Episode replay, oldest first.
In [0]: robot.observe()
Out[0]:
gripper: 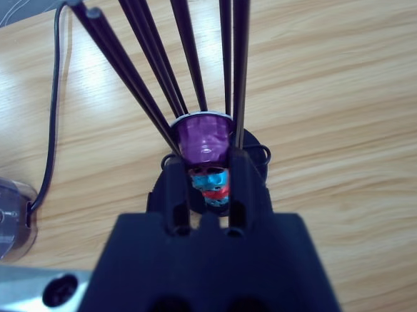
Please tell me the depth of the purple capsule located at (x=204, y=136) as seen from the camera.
10.4 cm
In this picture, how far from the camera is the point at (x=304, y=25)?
30.3 cm
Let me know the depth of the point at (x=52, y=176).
26.0 cm
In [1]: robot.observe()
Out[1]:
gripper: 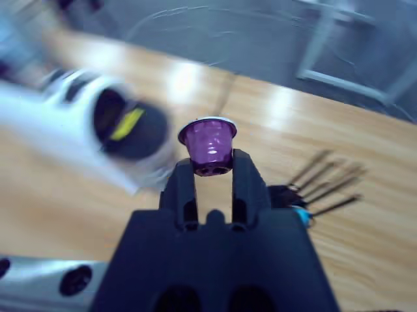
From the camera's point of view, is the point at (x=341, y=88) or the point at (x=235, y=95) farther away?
the point at (x=341, y=88)
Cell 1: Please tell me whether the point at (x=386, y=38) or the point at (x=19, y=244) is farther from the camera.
the point at (x=386, y=38)
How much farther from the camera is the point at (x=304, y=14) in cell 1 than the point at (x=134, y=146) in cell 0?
197.0 cm
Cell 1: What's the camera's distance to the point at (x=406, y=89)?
157.3 cm
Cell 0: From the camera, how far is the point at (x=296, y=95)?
26.5 cm
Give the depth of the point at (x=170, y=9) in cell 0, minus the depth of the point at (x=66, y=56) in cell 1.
-22.2 cm
